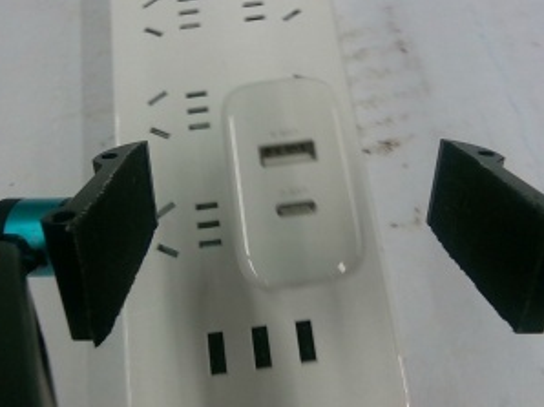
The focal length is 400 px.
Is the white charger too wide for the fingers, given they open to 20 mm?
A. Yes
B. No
A
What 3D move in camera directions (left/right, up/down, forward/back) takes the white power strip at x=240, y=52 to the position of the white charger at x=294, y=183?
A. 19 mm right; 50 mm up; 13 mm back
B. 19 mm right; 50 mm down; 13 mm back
B
